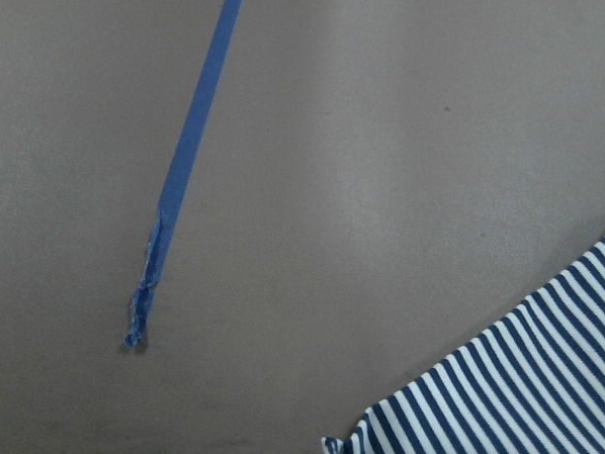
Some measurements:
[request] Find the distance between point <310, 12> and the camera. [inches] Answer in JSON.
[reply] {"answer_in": 10.5}
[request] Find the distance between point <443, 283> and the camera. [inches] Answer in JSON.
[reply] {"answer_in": 7.7}
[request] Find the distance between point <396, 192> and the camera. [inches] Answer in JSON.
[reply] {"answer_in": 8.4}
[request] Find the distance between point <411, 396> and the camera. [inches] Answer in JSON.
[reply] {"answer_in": 6.7}
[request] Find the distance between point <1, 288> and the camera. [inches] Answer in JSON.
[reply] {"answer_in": 7.2}
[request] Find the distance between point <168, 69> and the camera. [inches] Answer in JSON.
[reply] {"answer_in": 9.5}
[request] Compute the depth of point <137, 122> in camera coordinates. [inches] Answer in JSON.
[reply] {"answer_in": 8.9}
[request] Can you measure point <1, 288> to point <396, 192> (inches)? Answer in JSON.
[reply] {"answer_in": 6.7}
